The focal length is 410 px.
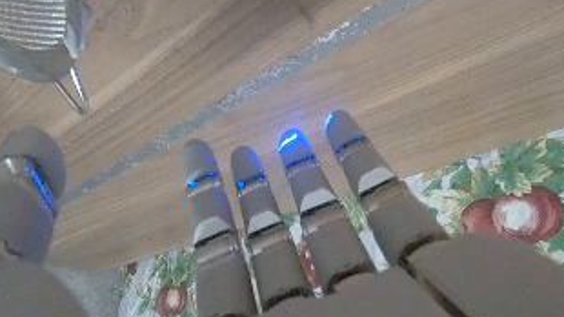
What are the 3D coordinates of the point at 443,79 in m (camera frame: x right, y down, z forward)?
(0.138, -0.061, 0.361)

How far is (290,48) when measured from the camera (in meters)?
0.32

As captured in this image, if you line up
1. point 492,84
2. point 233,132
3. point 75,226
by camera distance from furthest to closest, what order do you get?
point 75,226 > point 233,132 > point 492,84

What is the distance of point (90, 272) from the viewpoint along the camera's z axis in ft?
2.84

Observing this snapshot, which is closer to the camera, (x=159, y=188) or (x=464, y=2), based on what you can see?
(x=464, y=2)

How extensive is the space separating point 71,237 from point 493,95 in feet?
2.16

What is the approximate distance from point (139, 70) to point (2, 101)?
0.448 ft

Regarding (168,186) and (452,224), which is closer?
(452,224)

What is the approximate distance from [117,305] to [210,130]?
62.9 cm

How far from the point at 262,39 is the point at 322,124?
12.7 cm

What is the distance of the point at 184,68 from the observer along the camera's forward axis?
335mm

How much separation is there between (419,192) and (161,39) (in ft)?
1.16

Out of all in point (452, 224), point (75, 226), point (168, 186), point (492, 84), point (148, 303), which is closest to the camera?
point (492, 84)

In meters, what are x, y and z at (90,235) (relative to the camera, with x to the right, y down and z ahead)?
(-0.329, 0.123, 0.683)

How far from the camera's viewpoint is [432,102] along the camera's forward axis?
0.39m

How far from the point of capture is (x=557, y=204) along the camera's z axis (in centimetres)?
41.7

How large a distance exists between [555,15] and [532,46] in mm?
30

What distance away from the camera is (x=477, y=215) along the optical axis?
0.46m

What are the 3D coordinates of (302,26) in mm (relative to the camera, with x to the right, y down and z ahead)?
(15, -86, 303)

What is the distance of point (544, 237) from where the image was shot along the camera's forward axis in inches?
16.23

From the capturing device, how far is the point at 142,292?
0.82 m

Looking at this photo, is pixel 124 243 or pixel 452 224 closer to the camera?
pixel 452 224

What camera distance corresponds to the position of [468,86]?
37.1 cm
